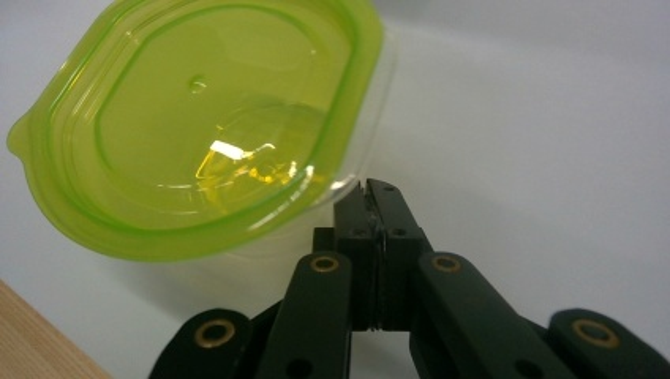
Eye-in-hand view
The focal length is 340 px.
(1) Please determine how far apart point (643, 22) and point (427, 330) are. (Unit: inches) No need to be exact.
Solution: 7 in
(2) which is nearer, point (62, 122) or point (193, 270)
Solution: point (193, 270)
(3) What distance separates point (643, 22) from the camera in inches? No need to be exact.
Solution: 6 in
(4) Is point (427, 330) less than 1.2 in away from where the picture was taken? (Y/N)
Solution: N
